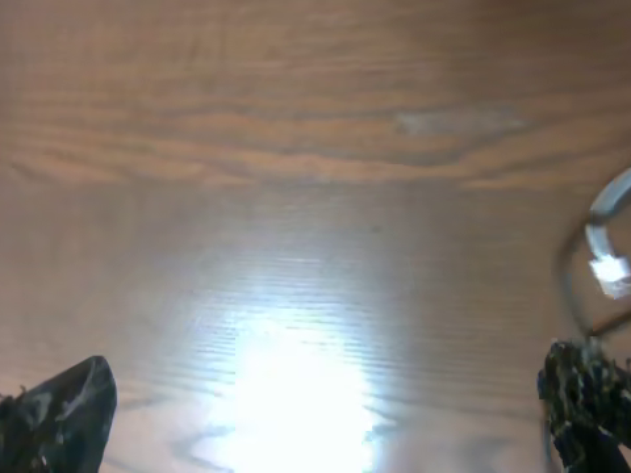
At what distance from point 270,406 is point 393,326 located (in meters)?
0.119

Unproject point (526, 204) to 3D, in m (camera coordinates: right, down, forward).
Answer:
(0.143, -0.022, 0.289)

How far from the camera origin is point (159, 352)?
0.351m

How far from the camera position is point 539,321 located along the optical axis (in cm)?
29.6

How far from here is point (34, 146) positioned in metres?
0.347

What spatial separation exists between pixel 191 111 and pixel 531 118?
0.241 m

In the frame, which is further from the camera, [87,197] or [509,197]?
[87,197]

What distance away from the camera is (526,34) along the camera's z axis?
0.276 m

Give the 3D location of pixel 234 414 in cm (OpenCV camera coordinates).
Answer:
(-6.6, 14.5, 34.7)

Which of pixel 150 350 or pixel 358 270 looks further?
pixel 150 350

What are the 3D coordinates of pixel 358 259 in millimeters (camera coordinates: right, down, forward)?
(31, 17, 313)

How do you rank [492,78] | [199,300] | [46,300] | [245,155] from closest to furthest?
[492,78], [245,155], [199,300], [46,300]

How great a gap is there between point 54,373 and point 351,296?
27.3cm

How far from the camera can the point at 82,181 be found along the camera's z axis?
34.4cm

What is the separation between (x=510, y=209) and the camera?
291 mm

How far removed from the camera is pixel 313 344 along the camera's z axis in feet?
1.074

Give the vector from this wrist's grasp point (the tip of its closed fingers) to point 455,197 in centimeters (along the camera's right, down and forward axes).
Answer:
(9.7, -6.1, 20.1)

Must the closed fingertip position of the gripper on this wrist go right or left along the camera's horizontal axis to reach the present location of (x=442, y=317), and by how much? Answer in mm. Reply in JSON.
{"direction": "right", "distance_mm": 92}

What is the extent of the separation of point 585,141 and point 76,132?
37.4 cm

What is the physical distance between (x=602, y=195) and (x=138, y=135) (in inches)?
13.20

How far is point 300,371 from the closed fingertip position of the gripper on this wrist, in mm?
247

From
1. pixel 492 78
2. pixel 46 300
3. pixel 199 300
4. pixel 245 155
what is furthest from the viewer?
pixel 46 300

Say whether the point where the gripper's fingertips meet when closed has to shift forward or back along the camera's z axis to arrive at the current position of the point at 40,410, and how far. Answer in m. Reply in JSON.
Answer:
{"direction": "back", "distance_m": 0.023}

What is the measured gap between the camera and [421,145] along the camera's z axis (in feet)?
0.970

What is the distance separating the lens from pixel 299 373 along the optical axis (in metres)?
0.332

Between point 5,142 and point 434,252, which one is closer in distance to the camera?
point 434,252

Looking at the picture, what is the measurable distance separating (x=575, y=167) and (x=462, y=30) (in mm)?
118
